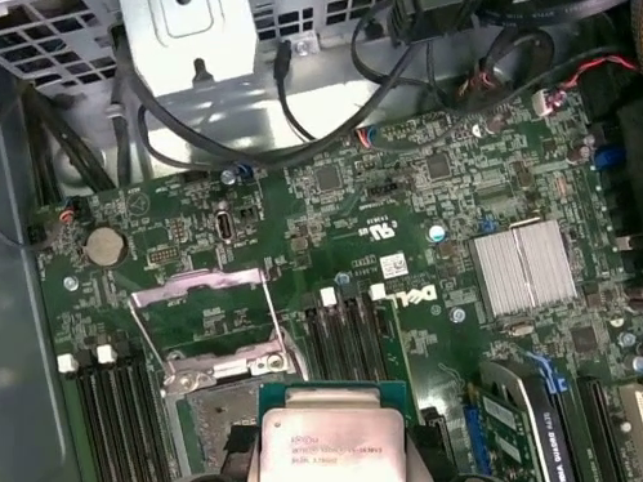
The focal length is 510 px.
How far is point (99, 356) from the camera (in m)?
0.251
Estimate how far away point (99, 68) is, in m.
0.270
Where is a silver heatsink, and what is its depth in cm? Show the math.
Pixel: (522, 262)
Opposite edges: (482, 279), (567, 257)
Size in pixels = sqrt((567 - 482)**2 + (279 - 257)**2) = 88 px
Real size ~ 4.4 cm
Distance = focal length * real size / size in pixels = 510 * 4.4 / 88 = 25.5 cm
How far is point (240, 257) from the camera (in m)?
0.271
